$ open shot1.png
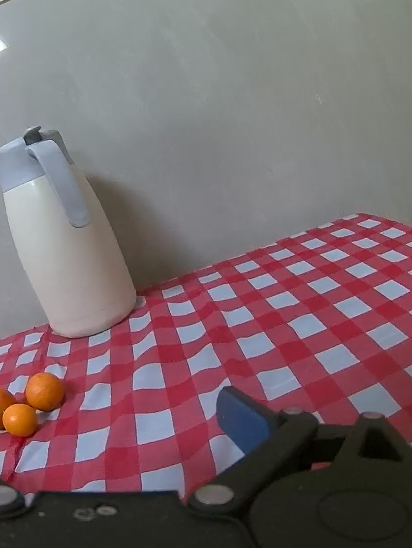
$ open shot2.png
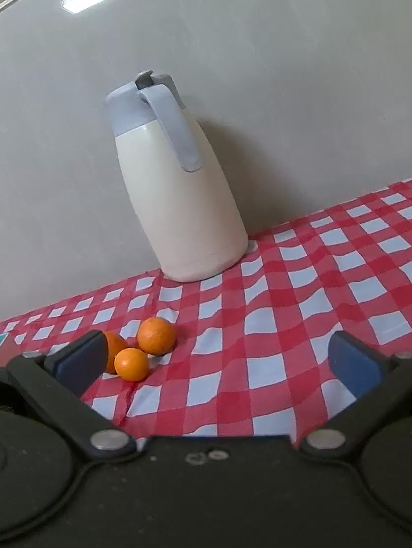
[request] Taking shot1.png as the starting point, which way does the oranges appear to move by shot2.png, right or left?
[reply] right
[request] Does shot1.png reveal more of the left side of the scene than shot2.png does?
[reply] no
